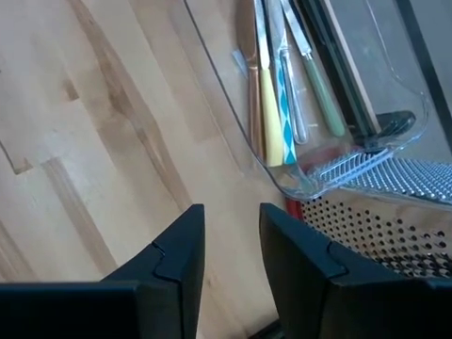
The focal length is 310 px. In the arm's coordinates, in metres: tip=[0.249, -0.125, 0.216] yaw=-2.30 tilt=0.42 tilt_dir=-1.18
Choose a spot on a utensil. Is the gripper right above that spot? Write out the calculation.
Utensil: at (273, 139)
Spot straight below the gripper: (178, 188)
Gap right in the picture ≈ 0.102 m
Gap up in the picture ≈ 0.054 m
Picture right, in the arm's axes = (cos(yaw), sin(yaw)) = (cos(-2.30), sin(-2.30)) = (-0.666, -0.746)
Picture up, in the arm's axes = (-sin(yaw), cos(yaw)) = (0.746, -0.666)
Move = gap right * picture right + gap up * picture up = 0.102 * (-0.666, -0.746) + 0.054 * (0.746, -0.666) = (-0.028, -0.112) m
Target = tip + move = (0.249, -0.125) + (-0.028, -0.112) = (0.221, -0.237) m
Length of the move = sqrt((-0.028)^2 + (-0.112)^2) = 0.115 m
Lined up (within 0.02 m)? 0.115 >= 0.02, so no
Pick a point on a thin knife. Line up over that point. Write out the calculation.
Thin knife: at (321, 92)
Spot straight below the gripper: (178, 188)
Gap right in the picture ≈ 0.169 m
Gap up in the picture ≈ 0.112 m
Picture right, in the arm's axes = (cos(yaw), sin(yaw)) = (cos(-2.30), sin(-2.30)) = (-0.666, -0.746)
Picture up, in the arm's axes = (-sin(yaw), cos(yaw)) = (0.746, -0.666)
Move = gap right * picture right + gap up * picture up = 0.169 * (-0.666, -0.746) + 0.112 * (0.746, -0.666) = (-0.029, -0.201) m
Target = tip + move = (0.249, -0.125) + (-0.029, -0.201) = (0.220, -0.326) m
Length of the move = sqrt((-0.029)^2 + (-0.201)^2) = 0.203 m
Lined up to begin with (within 0.02 m)? 0.203 >= 0.02, so no
